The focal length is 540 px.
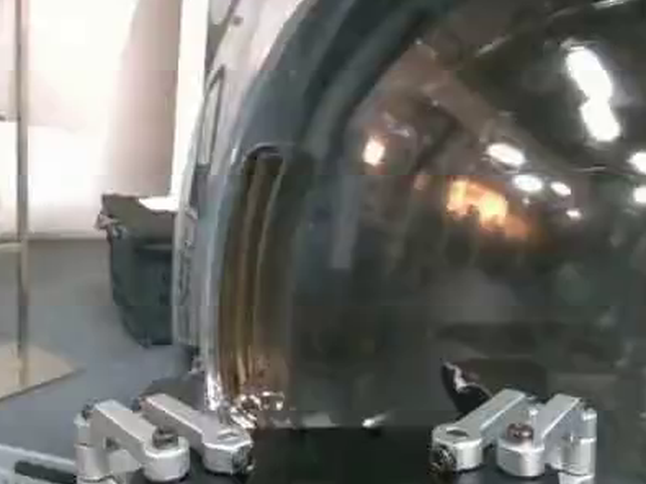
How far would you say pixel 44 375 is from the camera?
4.433 feet

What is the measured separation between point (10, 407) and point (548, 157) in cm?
131.3

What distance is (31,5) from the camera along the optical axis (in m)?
1.28

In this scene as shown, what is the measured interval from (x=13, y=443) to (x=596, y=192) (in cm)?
118.5

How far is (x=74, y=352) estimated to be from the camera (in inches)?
59.93

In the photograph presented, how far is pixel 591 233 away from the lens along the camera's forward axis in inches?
9.97

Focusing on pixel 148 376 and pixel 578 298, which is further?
pixel 148 376

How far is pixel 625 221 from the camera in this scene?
0.826 feet

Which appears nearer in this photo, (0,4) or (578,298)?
(578,298)

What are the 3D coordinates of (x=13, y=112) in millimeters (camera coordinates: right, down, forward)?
(-771, -324, 1317)

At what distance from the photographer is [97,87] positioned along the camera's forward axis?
146.0 cm

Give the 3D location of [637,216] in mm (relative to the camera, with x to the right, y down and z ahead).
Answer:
(143, -11, 251)

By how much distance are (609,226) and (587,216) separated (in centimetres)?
1.1

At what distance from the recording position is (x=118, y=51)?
147.7 centimetres

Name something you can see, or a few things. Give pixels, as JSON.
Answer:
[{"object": "door glass", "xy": [509, 185]}]

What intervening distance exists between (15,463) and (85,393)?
67.8cm

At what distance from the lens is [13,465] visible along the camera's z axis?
658 millimetres
